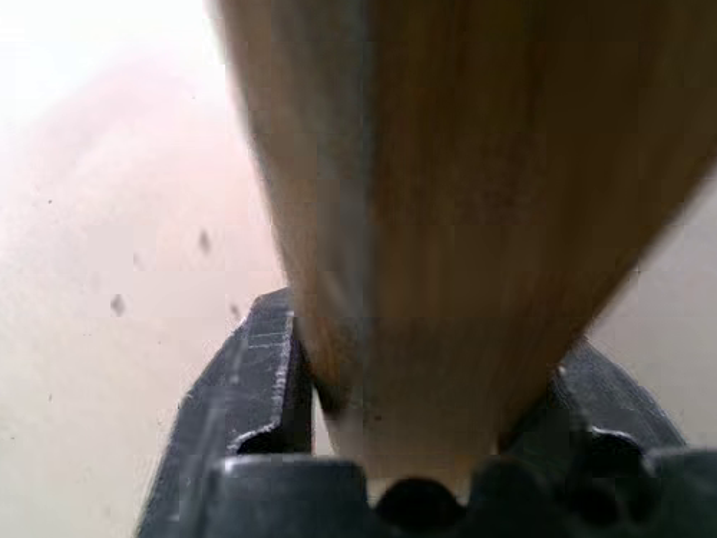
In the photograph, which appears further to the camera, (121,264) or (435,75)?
(121,264)

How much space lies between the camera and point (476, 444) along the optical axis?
7.8 cm

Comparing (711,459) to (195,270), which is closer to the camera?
(711,459)

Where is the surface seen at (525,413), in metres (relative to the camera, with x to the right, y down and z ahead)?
(0.022, 0.019, 0.074)

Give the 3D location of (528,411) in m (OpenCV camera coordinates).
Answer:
(0.022, 0.019, 0.074)

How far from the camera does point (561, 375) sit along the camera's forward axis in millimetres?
72

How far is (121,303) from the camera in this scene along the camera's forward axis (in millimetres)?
189

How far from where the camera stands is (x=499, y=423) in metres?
0.075

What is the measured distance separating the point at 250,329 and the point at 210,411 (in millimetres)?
16

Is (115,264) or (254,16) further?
(115,264)

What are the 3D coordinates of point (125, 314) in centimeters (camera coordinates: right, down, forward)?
(-7.6, 1.5, 18.4)

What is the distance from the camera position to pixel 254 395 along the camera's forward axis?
66 mm

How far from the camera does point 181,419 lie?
2.59 inches

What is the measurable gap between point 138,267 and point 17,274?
0.223 ft

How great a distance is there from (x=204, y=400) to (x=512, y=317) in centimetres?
3.7

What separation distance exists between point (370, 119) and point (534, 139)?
14 millimetres

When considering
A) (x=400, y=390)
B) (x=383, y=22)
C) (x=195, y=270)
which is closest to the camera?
(x=383, y=22)

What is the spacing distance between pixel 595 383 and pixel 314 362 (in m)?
0.036

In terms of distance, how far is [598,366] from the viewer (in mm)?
75

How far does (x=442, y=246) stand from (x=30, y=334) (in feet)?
0.639

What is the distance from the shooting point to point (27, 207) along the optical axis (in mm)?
246

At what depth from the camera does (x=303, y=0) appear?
1.75 inches

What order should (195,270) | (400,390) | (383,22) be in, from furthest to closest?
1. (195,270)
2. (400,390)
3. (383,22)
